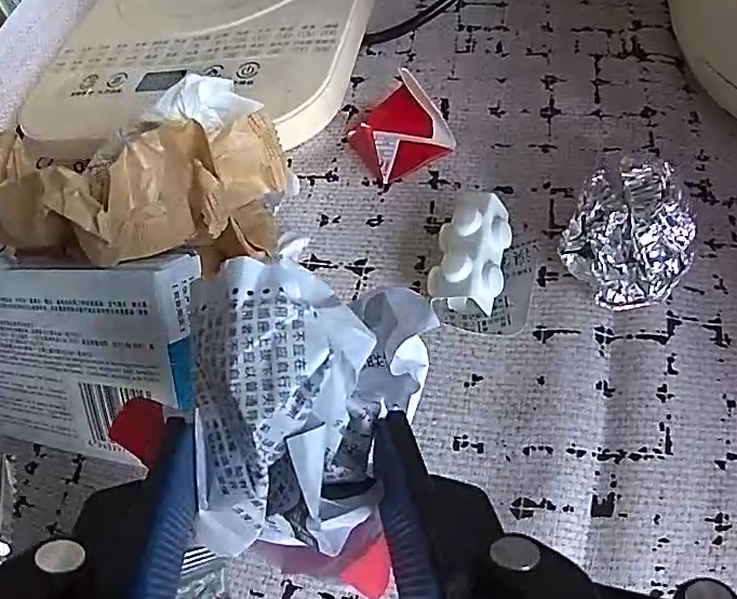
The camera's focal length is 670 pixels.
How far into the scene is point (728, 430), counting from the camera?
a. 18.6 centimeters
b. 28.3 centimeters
a. 18.6 centimeters
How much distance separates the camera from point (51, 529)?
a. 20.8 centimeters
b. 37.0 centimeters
a. 20.8 centimeters
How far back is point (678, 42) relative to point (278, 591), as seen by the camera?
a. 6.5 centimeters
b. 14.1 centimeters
a. 6.5 centimeters
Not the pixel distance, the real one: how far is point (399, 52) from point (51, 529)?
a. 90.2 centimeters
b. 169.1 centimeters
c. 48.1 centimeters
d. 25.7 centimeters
d. 25.7 centimeters
